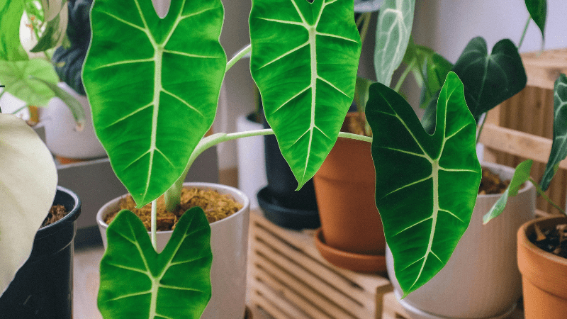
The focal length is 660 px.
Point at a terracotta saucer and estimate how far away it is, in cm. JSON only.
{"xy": [349, 257], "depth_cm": 96.7}
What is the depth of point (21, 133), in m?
0.66
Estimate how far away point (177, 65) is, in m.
0.57
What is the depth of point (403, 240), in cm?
61.6
